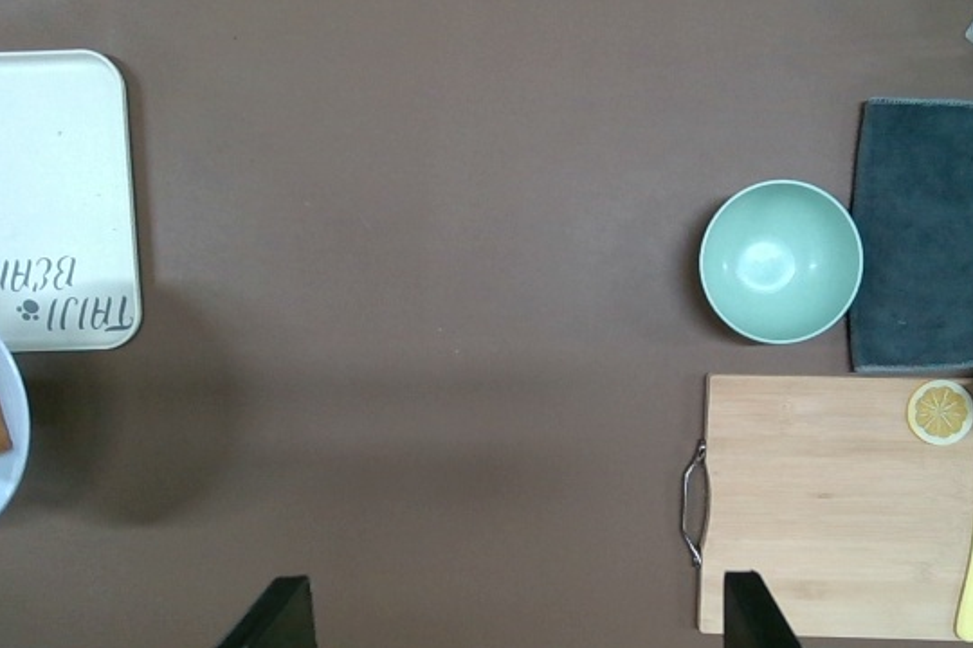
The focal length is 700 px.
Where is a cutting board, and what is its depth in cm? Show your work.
Location: (851, 490)
Edges: (881, 638), (889, 379)
Apparent size = √((889 − 881)² + (638 − 379)²) = 259 px
Physical size ≈ 23.5 cm
Depth = focal length × physical size / apparent size = 700 × 23.5 / 259 = 63.5 cm
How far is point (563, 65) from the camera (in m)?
0.606
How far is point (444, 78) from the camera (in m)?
0.610
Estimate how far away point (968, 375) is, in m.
0.618
